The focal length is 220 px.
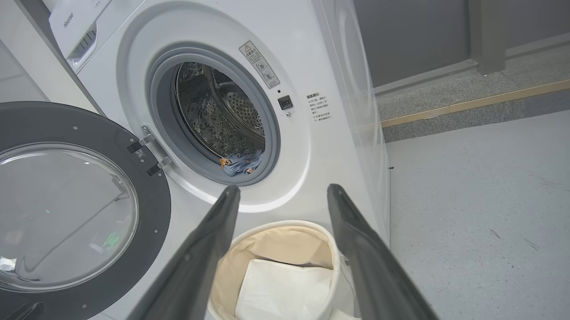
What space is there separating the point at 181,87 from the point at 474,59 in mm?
1298

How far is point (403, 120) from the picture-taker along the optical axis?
0.958 metres

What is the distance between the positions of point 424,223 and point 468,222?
0.349 ft

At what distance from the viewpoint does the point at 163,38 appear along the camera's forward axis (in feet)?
1.366

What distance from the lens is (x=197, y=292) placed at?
6.3cm

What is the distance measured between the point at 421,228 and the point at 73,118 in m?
0.912

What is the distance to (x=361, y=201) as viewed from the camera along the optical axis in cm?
44.8

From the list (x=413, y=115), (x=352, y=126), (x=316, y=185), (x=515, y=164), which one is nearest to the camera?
(x=352, y=126)

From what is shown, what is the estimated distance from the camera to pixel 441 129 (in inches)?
36.72

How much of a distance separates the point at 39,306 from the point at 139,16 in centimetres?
58.0

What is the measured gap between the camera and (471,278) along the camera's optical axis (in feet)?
1.541

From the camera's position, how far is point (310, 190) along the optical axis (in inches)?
18.92

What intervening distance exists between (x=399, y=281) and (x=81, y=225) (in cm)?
60.9

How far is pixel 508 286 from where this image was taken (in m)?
0.429

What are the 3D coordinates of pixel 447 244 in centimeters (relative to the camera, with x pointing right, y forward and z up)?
(42.8, 55.3, -21.8)

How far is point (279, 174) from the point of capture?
515 mm

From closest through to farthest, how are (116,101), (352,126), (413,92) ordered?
(352,126) → (116,101) → (413,92)

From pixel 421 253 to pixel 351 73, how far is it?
0.490 m

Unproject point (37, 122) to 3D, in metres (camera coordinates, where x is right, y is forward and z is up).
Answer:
(-0.482, 0.417, 0.075)

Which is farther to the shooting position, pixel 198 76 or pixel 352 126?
pixel 198 76

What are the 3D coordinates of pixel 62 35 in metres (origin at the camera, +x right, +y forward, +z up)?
(-0.514, 0.493, 0.296)

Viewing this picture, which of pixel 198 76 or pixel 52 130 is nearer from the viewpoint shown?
pixel 52 130

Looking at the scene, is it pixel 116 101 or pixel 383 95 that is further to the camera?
pixel 383 95
